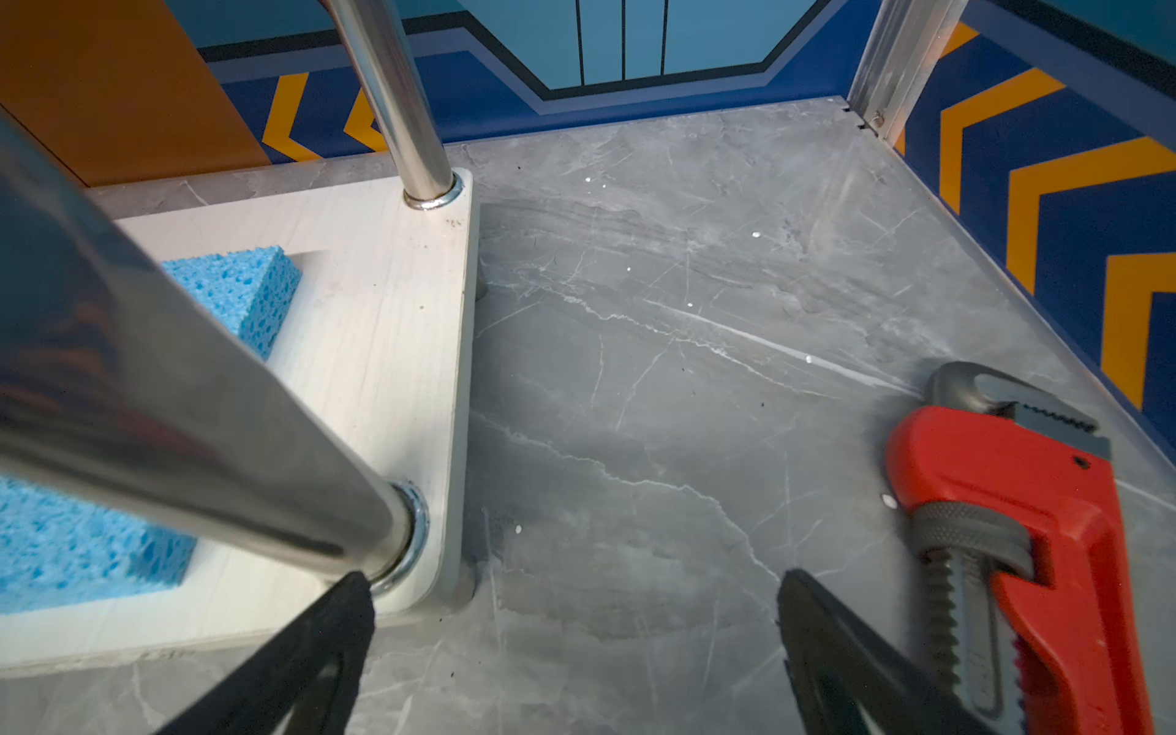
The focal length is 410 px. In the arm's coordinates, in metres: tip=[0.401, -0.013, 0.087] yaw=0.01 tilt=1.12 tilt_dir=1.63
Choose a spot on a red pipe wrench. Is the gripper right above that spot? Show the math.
Red pipe wrench: pixel (1017, 510)
Going straight down, the gripper lands at: (596, 636)
Gap right in the image ~ 0.148 m
Gap up in the image ~ 0.033 m
Image right, in the arm's axes = (cos(yaw), sin(yaw)) = (cos(0.01), sin(0.01)) = (1.000, 0.010)
Image up, in the arm's axes = (-sin(yaw), cos(yaw)) = (-0.010, 1.000)
Move = gap right * image right + gap up * image up = 0.148 * (1.000, 0.010) + 0.033 * (-0.010, 1.000) = (0.148, 0.034) m
Goal = tip + move = (0.401, -0.013) + (0.148, 0.034) = (0.549, 0.021) m
Length of the move = sqrt(0.148**2 + 0.034**2) = 0.152 m
Lined up (within 0.02 m)? 0.152 >= 0.02, so no
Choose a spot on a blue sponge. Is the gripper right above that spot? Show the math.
Blue sponge: pixel (248, 292)
Going straight down, the gripper lands at: (596, 636)
Gap right in the image ~ -0.128 m
Gap up in the image ~ 0.096 m
Image right, in the arm's axes = (cos(yaw), sin(yaw)) = (cos(0.01), sin(0.01)) = (1.000, 0.010)
Image up, in the arm's axes = (-sin(yaw), cos(yaw)) = (-0.010, 1.000)
Move = gap right * image right + gap up * image up = -0.128 * (1.000, 0.010) + 0.096 * (-0.010, 1.000) = (-0.129, 0.095) m
Goal = tip + move = (0.401, -0.013) + (-0.129, 0.095) = (0.272, 0.082) m
Length of the move = sqrt((-0.129)**2 + 0.095**2) = 0.160 m
Lined up (within 0.02 m)? 0.160 >= 0.02, so no
